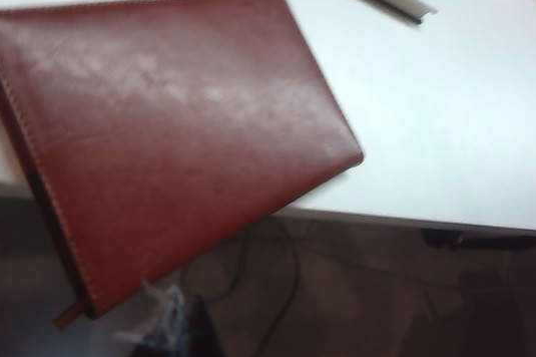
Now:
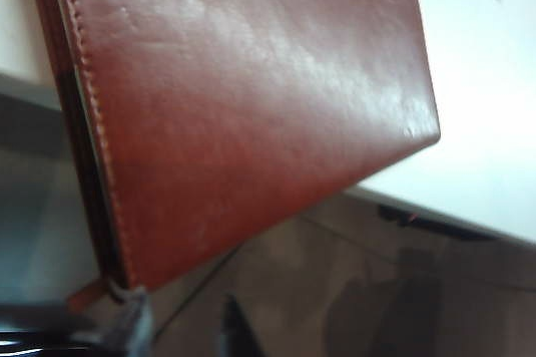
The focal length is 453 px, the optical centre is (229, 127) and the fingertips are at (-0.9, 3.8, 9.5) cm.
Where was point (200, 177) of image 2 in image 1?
[136, 221]
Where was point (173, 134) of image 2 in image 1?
[110, 196]
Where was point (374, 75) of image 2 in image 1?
[281, 120]
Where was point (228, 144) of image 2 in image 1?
[156, 195]
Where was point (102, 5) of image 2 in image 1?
[45, 123]
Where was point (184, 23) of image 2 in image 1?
[107, 121]
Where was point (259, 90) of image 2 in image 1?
[176, 152]
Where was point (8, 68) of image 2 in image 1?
out of view
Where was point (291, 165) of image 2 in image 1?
[214, 201]
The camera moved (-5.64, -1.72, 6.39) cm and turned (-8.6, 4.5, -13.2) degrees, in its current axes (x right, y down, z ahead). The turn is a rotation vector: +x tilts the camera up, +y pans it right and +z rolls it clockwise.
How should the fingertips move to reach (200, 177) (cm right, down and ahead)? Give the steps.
In image 1: (136, 221)
Lens distortion: small
Without the rotation = (136, 221) rotated by (8.6, -4.5, 13.2) degrees = (89, 126)
Parallax in x = 89 - 200 = -111 px
Pixels from centre = 89 - 229 = -140 px
Depth = (focal length · move right - pixels from centre · move ahead) / parallax = (453 · (-5.64) - (-140) · 6.39) / (-111) = (-2554.92 - (-894.6)) / (-111) = -1660.32 / (-111) = 15.0 cm
Right of the camera = (x - centre x) · depth / focal length = (200 - 229) · 15.0 / 453 = -1.0 cm
Down from the camera = (y - centre y) · depth / focal length = (177 - 127) · 15.0 / 453 = 1.7 cm
Offset = (right, down, depth) - fingertips = (-1.0, 1.7, 15.0) - (-0.9, 3.8, 9.5) = (-0.1, -2.1, 5.5) cm
Between the fingers? no
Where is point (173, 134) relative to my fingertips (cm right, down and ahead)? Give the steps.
In image 1: (110, 196)
Lens distortion: small
Without the rotation = (110, 196) rotated by (8.6, -4.5, 13.2) degrees = (67, 95)
Parallax in x = 67 - 173 = -106 px
Pixels from centre = 67 - 229 = -162 px
Depth = (focal length · move right - pixels from centre · move ahead) / parallax = (453 · (-5.64) - (-162) · 6.39) / (-106) = (-2554.92 - (-1035.18)) / (-106) = -1519.74 / (-106) = 14.3 cm
Right of the camera = (x - centre x) · depth / focal length = (173 - 229) · 14.3 / 453 = -1.8 cm
Down from the camera = (y - centre y) · depth / focal length = (134 - 127) · 14.3 / 453 = 0.2 cm
Offset = (right, down, depth) - fingertips = (-1.8, 0.2, 14.3) - (-0.9, 3.8, 9.5) = (-0.9, -3.6, 4.8) cm
Between the fingers? no
